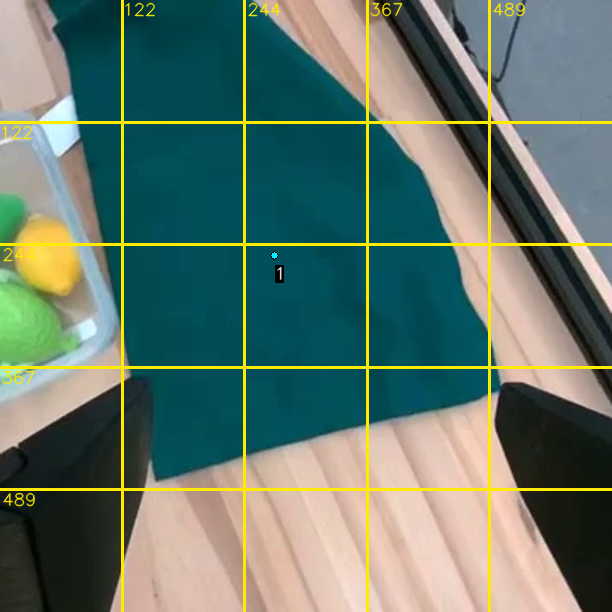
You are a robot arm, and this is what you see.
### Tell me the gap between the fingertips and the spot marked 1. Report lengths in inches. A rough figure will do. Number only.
11

